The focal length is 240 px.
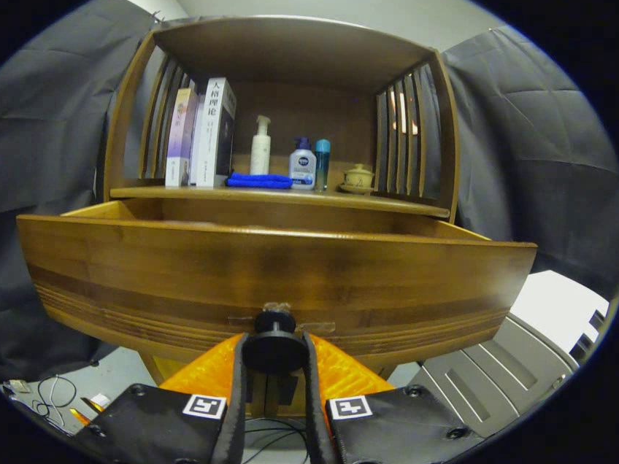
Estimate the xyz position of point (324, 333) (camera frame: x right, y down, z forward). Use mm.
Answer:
(13, 87, 164)

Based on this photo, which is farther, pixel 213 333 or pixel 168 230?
pixel 213 333

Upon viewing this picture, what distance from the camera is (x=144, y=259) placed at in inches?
5.11

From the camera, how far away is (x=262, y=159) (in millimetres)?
523

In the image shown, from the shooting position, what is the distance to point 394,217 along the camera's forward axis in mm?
439

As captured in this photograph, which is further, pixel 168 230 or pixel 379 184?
pixel 379 184

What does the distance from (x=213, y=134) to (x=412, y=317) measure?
45.4 cm

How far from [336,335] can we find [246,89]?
724 millimetres

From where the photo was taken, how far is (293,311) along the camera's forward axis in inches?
6.16

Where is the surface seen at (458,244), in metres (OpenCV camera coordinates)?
(0.118, 0.010, 0.161)

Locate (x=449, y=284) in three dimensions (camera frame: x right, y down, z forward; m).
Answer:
(0.119, 0.048, 0.172)

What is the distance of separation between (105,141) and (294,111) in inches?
30.05

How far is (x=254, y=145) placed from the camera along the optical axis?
521 mm

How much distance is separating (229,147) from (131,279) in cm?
49.0

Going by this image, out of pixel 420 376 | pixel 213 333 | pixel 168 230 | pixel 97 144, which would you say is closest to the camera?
pixel 168 230

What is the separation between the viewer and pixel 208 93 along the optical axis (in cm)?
37.1

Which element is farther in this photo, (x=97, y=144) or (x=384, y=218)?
(x=97, y=144)

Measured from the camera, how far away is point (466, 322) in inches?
7.45

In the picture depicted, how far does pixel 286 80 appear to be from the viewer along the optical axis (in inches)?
22.18

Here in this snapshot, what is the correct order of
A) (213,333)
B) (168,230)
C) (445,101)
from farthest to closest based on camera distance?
(445,101), (213,333), (168,230)

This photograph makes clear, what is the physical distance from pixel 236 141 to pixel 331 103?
12.12 inches

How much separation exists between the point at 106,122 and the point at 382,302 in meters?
1.137

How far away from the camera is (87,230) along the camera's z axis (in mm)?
117
